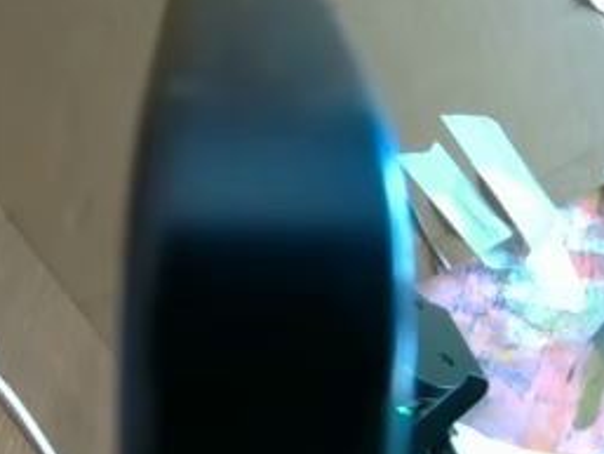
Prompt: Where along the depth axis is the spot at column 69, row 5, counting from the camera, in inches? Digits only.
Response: 34.6

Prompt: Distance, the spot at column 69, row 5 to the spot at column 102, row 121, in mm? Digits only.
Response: 136

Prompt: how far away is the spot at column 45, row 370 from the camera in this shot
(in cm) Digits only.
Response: 81.9

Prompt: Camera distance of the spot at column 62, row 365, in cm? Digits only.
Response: 86.2

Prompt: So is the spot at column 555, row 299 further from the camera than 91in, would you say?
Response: No.

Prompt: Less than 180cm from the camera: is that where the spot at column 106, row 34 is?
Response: Yes.

